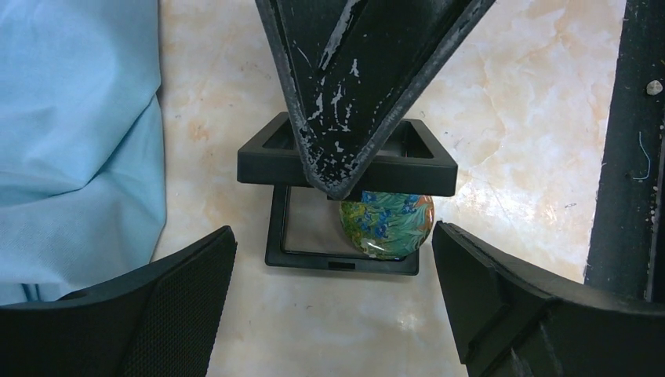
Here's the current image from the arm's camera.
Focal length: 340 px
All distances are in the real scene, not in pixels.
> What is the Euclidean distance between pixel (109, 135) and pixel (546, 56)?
9.3 inches.
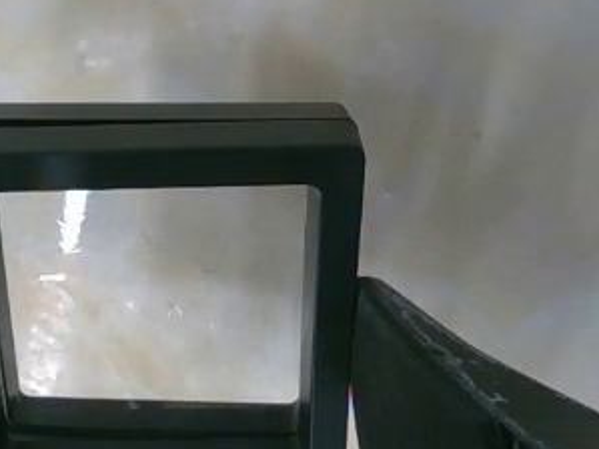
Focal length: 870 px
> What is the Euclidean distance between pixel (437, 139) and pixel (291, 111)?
1.6 inches.
